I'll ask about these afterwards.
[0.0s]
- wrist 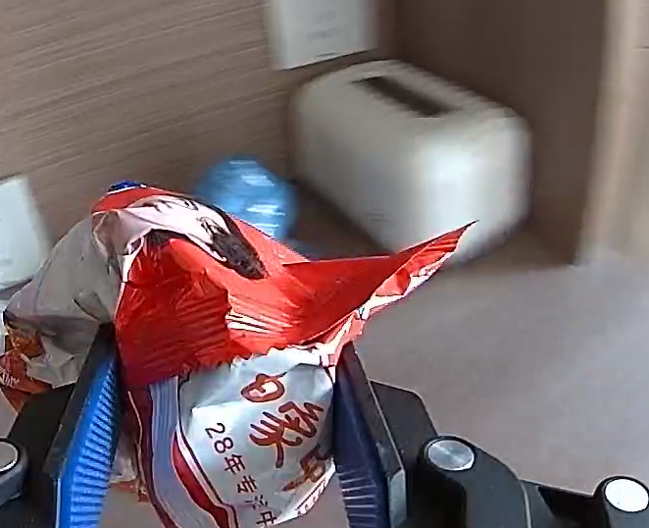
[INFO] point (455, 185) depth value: 378 millimetres
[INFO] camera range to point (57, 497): 70 millimetres
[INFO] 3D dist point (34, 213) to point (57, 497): 395 millimetres
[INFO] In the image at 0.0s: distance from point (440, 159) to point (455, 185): 21 millimetres
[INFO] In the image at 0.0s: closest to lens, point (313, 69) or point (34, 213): point (34, 213)
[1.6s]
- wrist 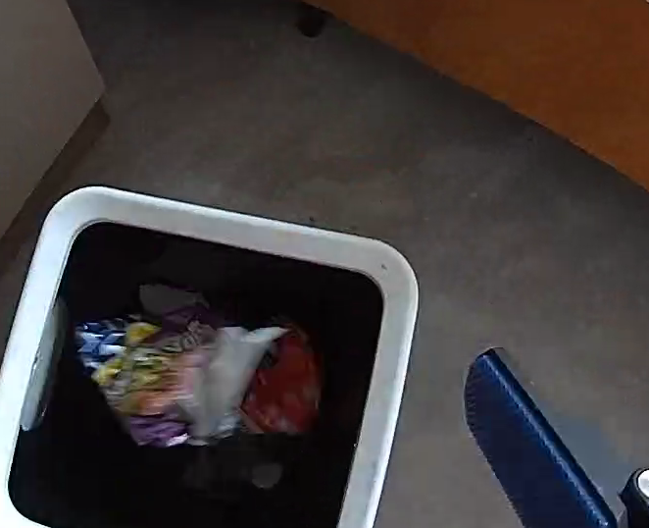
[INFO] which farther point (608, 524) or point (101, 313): point (101, 313)
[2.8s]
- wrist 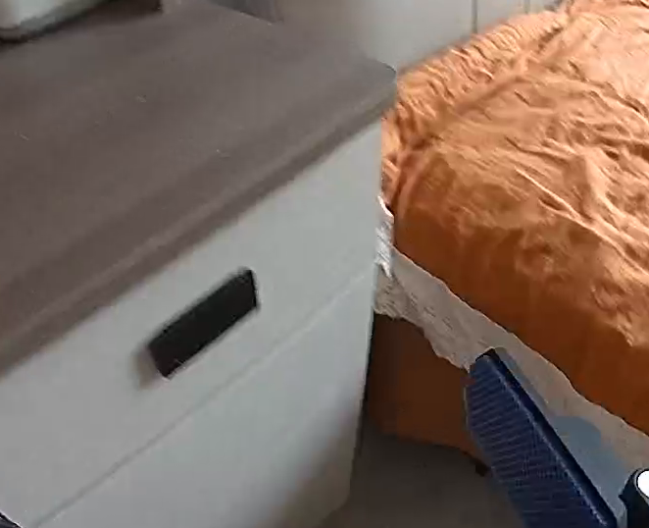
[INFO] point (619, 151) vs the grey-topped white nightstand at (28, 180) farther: point (619, 151)
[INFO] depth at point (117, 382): 308 millimetres
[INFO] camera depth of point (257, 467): 519 millimetres
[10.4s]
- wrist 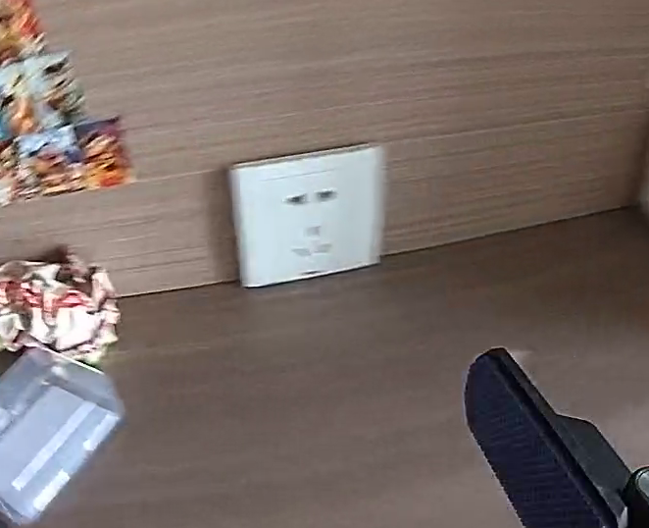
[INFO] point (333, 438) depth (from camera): 291 millimetres
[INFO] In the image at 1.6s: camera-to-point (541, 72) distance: 473 millimetres
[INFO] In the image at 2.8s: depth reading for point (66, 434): 296 millimetres
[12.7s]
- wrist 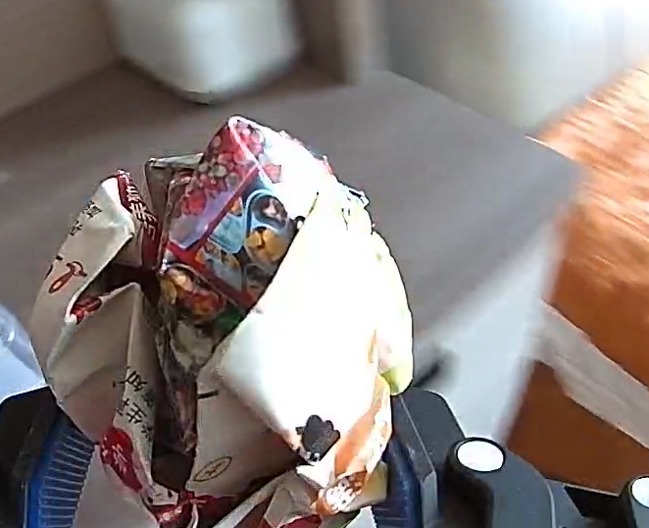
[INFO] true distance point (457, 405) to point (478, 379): 27 millimetres
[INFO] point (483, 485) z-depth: 77 millimetres
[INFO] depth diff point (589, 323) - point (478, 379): 192 millimetres
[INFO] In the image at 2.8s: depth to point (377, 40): 679 millimetres
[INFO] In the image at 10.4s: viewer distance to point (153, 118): 307 millimetres
